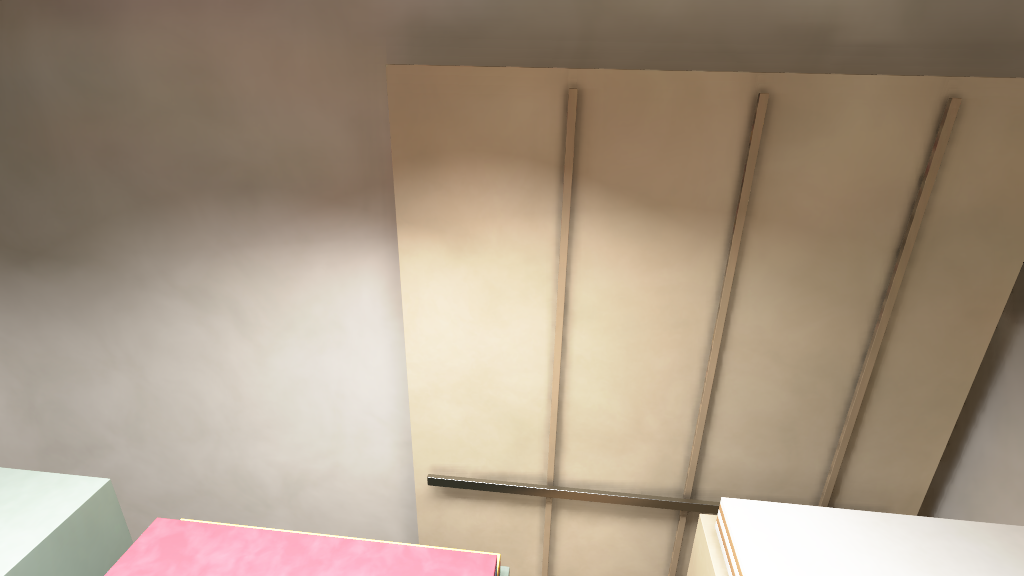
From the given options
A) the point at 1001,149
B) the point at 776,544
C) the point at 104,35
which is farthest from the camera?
the point at 104,35

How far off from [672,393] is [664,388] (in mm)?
34

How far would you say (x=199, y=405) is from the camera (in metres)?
2.308

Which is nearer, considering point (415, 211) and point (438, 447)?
point (415, 211)

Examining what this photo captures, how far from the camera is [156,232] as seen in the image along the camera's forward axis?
2000 mm

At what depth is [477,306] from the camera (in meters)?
1.790

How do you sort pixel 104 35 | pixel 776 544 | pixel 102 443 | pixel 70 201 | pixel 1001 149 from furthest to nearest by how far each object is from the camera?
pixel 102 443 > pixel 70 201 > pixel 104 35 > pixel 1001 149 > pixel 776 544

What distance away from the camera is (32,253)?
2099mm

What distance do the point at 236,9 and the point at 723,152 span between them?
59.85 inches

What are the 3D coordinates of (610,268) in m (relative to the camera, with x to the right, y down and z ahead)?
(0.307, -0.061, 1.685)

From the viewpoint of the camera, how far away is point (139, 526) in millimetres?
2660

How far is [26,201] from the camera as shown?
79.19 inches

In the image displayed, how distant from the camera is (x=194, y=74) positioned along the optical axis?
1754 mm

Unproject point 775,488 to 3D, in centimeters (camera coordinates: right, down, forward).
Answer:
(94.5, 71.9, 194.2)

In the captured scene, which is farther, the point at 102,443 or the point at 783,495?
the point at 102,443

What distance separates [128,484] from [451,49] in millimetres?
2487

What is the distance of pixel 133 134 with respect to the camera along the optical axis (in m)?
1.859

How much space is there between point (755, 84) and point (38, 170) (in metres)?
2.415

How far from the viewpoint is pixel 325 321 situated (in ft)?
6.789

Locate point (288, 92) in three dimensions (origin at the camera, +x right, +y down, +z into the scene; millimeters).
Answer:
(-719, -629, 1743)

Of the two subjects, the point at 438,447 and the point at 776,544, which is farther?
the point at 438,447

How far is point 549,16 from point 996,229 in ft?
4.567

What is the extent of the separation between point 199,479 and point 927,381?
114.70 inches
